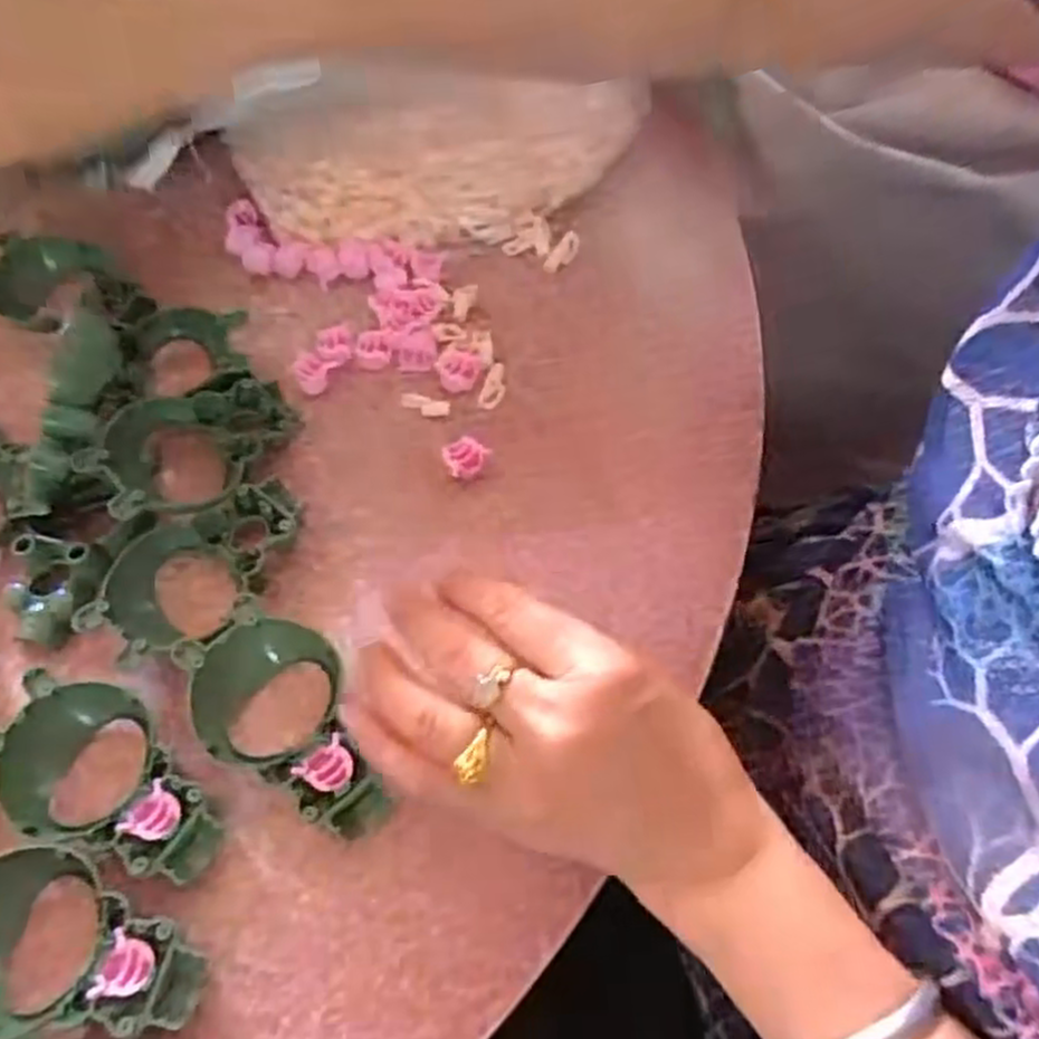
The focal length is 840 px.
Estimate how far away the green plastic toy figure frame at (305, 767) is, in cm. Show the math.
Opposite edges: (263, 617), (343, 837)
Physical size ≈ 9.2 cm
Size in pixels = √((343 - 263)² + (837 - 617)²) = 234 px
Distance from the camera = focal length · physical size / size in pixels = 840 · 9.2 / 234 = 33.0 cm
